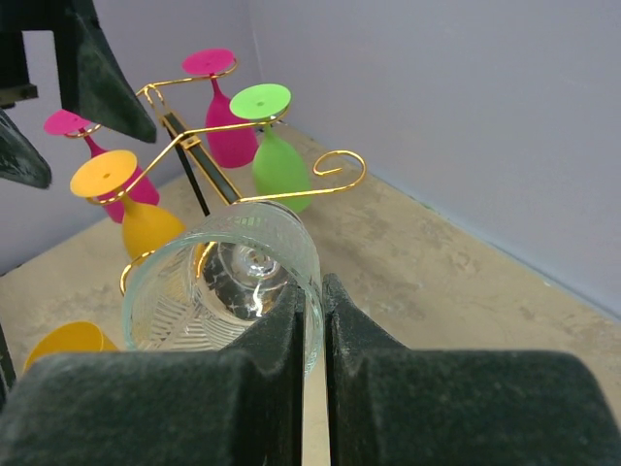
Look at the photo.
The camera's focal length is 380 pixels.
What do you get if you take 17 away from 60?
Taking 17 away from 60 leaves 43.
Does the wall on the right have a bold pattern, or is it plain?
The wall on the right is plain, with no bold pattern on it.
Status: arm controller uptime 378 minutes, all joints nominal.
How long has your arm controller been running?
378 minutes.
Say the depth of the spot at <269, 95>.
The spot at <269, 95> appears at a camera distance of 47 cm.
Which one is deeper in the image, the spot at <307, 177> or the spot at <470, 365>?
In terms of distance to the camera, between the spot at <470, 365> and the spot at <307, 177> the larger belongs to the spot at <307, 177>.
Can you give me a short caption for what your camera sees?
A clear glass at the gripper's jaws, with colourful glasses hanging upside down from a gold rack behind it.
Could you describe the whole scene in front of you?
I see a clear glass at my dark gripper jaws, close to the camera. Behind it, pink, green and yellow-orange stemmed glasses hang upside down on a gold-coloured metal rack. The rack stands on a mottled beige surface with plain greyish walls around it.
Say which is nearer to the lens: the point seen at <223, 282> or the spot at <491, 264>.
Of the spot at <491, 264> and the point seen at <223, 282>, the one nearer the lens is the point seen at <223, 282>.
